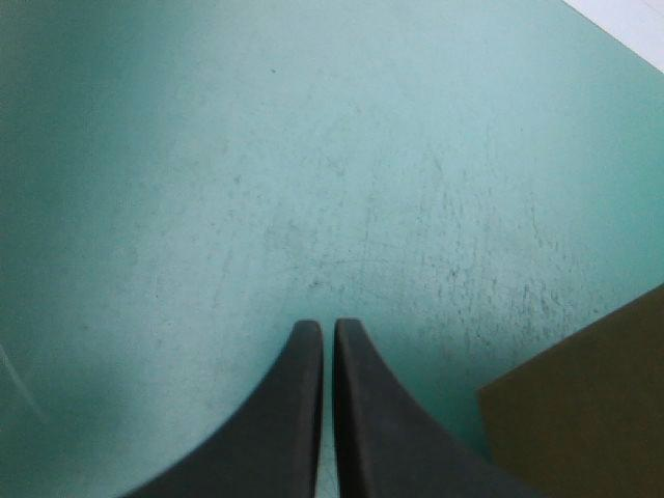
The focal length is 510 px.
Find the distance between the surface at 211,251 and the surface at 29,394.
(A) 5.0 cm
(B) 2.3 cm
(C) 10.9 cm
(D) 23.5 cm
C

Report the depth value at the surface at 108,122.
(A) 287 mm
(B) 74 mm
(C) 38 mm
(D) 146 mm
A

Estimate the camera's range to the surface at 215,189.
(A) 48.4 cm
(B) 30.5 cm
B

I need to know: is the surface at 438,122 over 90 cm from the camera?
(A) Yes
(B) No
B

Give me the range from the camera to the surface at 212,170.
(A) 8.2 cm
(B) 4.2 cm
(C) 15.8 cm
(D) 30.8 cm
D

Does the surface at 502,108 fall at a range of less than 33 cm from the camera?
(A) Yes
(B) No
B

